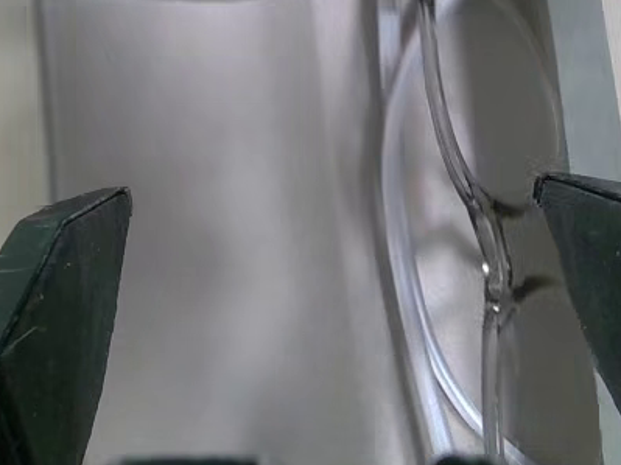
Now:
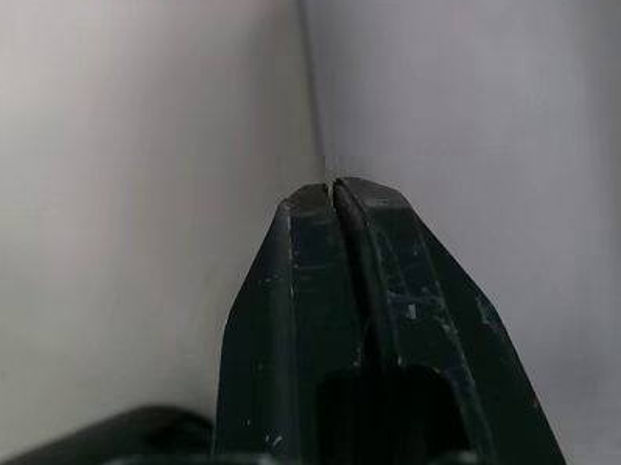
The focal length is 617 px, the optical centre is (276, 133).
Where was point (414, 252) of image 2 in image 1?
on the gripper
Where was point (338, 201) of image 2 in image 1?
on the gripper
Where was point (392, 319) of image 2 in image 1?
on the gripper
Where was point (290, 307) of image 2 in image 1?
on the gripper
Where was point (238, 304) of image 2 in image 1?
on the gripper
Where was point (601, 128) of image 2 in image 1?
[261, 209]
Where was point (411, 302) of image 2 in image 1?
on the gripper
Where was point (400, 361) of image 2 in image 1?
on the gripper
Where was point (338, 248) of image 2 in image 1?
on the gripper
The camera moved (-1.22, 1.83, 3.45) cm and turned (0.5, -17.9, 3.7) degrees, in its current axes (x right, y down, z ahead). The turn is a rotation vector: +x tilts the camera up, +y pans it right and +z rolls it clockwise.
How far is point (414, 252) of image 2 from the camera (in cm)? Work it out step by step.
Same point in image 1: it moves with the camera, so can't triangulate
Depth by eye ≈ 7.1 cm
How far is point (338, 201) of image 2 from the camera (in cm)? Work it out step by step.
Same point in image 1: it moves with the camera, so can't triangulate
Depth by eye ≈ 8.8 cm
